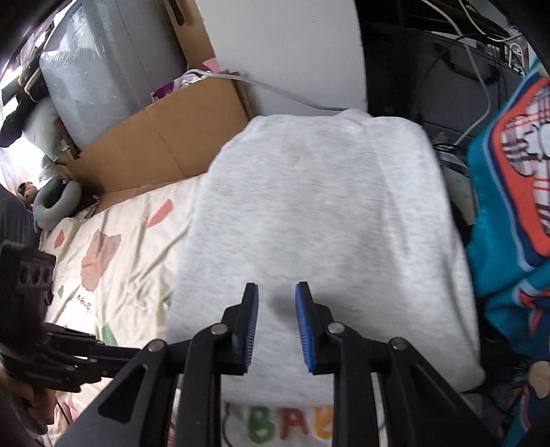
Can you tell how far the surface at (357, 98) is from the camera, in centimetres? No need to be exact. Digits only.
30
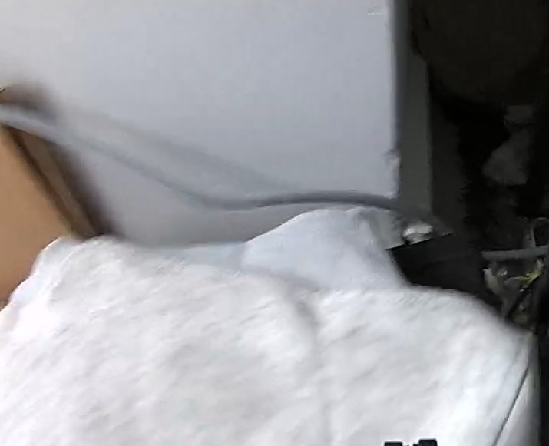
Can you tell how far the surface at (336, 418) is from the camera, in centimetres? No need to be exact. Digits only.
15
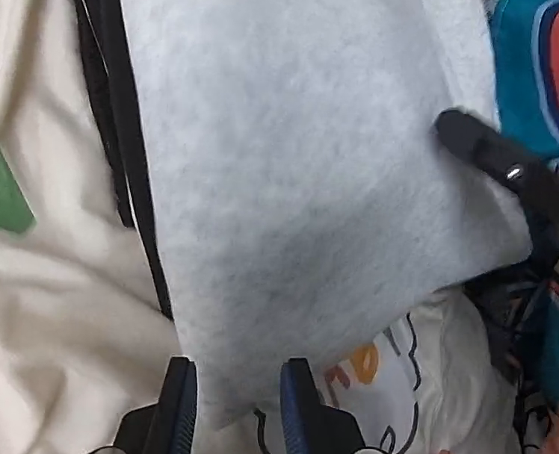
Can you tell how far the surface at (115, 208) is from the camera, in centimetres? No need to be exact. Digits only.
20
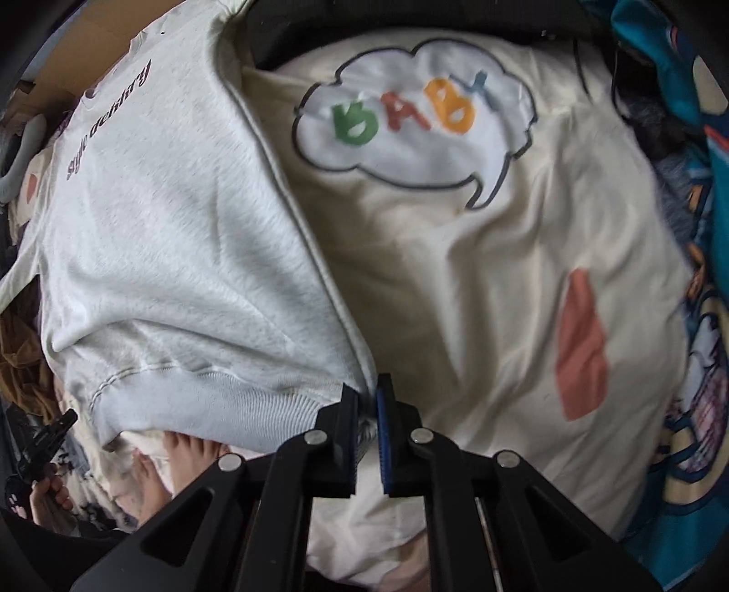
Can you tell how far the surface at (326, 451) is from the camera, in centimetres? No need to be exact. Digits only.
7
